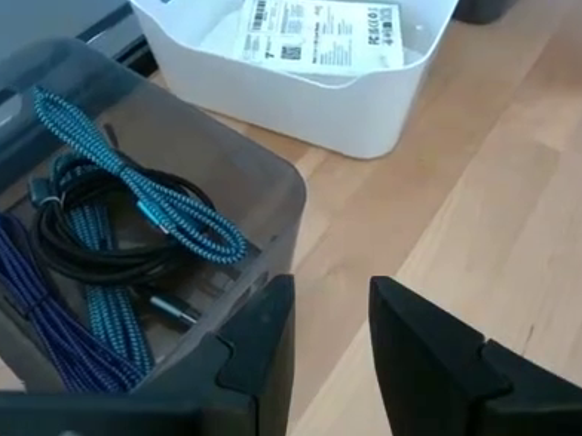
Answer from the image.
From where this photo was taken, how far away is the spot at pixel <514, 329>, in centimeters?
25.2 cm.
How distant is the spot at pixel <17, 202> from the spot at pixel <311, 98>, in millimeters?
195 mm.
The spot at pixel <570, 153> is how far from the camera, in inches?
12.7 in.
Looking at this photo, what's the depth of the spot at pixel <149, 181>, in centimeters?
25.9 cm.
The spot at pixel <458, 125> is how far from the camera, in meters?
0.337 m.
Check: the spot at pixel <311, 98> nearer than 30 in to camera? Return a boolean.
True
